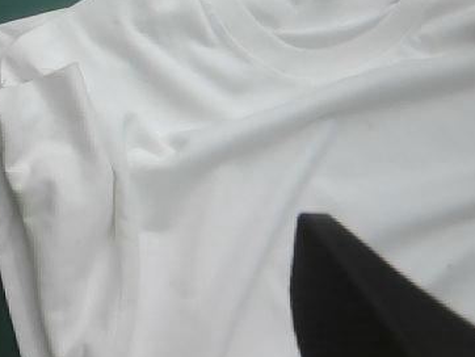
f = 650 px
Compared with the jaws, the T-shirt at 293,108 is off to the right.
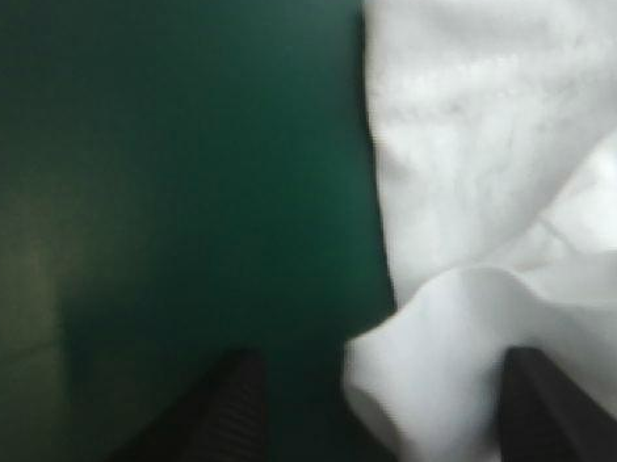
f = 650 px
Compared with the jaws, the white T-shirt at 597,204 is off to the right.
